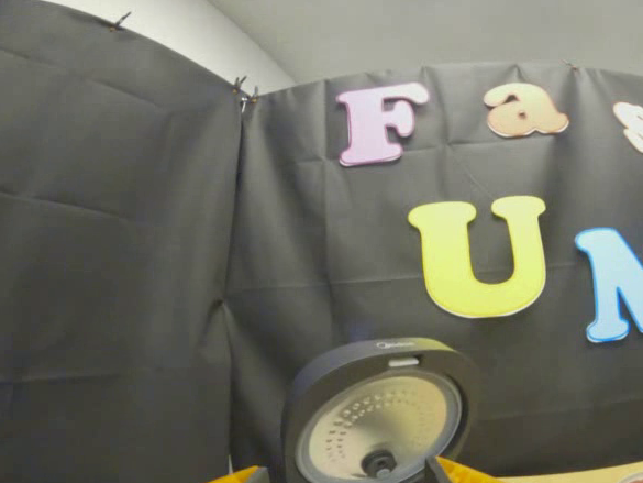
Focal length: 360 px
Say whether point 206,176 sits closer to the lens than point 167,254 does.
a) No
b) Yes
a)

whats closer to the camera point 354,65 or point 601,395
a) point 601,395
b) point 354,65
a)

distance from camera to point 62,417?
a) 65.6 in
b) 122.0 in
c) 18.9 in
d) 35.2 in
c)

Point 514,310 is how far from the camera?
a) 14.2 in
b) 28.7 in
b)

